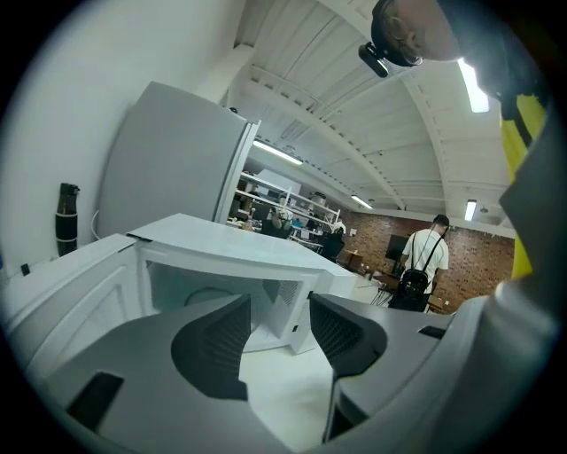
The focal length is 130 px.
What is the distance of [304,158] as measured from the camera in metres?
3.449

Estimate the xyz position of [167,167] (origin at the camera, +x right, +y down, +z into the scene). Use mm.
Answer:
(-427, -221, 380)

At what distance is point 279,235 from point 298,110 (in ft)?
6.589

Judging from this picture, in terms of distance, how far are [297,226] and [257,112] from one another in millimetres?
2847

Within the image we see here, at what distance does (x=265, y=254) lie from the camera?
25.1cm

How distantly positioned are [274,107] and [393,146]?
85.78 inches

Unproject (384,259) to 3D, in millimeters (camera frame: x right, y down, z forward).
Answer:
(3406, 1095, 3793)

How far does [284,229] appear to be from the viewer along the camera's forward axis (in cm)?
200.1

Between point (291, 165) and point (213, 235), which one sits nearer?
point (213, 235)

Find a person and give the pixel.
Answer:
(427,262)

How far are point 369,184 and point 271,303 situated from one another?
4.279m

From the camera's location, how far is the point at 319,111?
1.685m

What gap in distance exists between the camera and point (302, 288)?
260 mm

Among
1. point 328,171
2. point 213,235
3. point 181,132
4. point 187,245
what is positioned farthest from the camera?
point 328,171

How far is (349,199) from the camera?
15.345 ft

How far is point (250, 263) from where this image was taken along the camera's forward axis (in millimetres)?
194

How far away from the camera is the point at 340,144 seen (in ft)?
6.920

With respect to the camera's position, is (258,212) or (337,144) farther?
(258,212)
